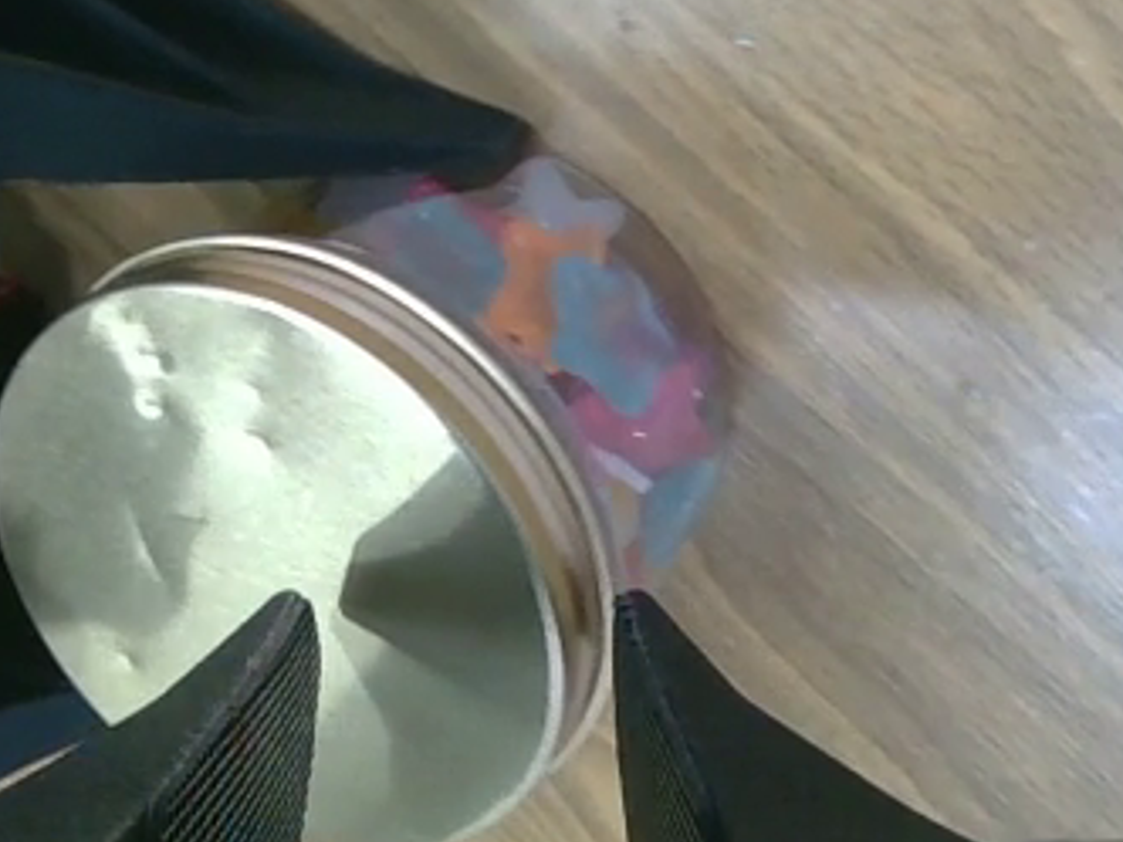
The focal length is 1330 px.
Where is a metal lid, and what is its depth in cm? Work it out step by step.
Pixel: (208, 451)
Endpoints: (64, 315), (504, 810)
Span in pixels = sqrt((504 - 64)^2 + (810 - 315)^2) = 662 px
Physical span ≈ 7.8 cm
Distance from the camera = focal length * physical span / span in pixels = 1330 * 7.8 / 662 = 15.7 cm
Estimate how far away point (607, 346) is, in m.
0.179
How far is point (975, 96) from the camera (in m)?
0.165
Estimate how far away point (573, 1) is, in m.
0.180
